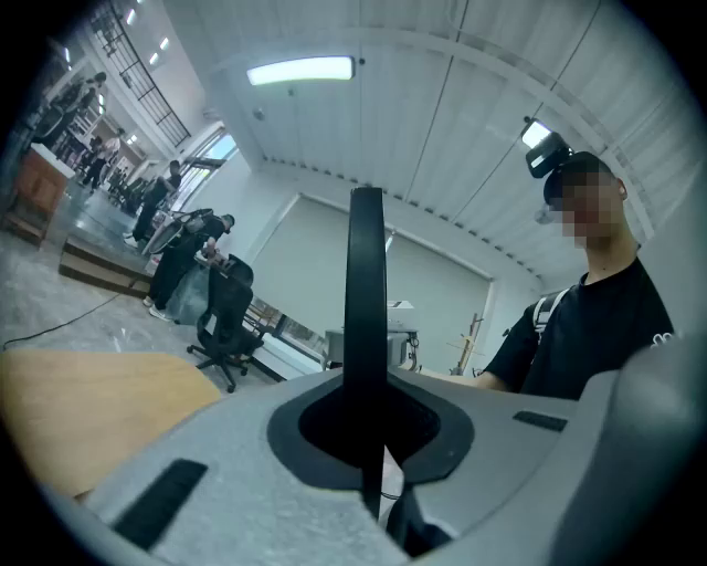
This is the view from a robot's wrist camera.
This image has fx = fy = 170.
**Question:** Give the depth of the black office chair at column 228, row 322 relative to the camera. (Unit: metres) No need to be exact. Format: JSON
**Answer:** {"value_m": 1.11}

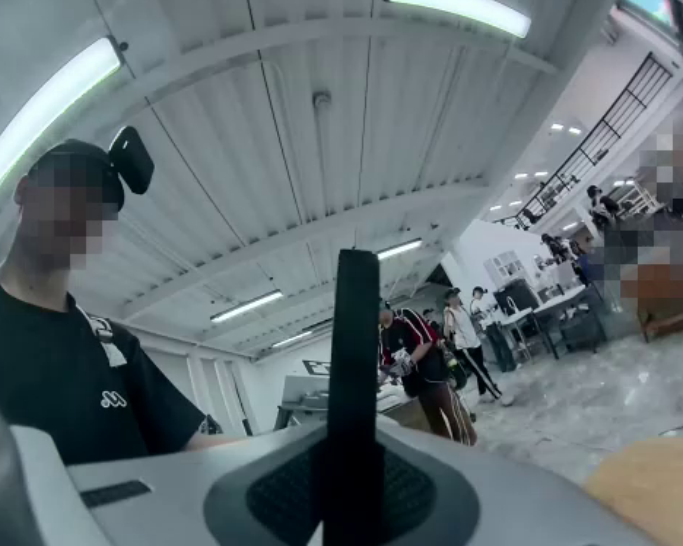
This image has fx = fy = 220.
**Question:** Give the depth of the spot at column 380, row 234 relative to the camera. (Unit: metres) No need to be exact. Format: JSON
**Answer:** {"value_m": 3.35}

